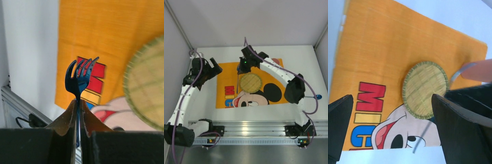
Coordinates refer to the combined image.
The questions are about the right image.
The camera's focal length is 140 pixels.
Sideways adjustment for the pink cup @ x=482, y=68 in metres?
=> Right 0.288 meters
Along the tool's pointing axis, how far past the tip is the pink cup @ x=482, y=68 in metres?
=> About 0.228 meters
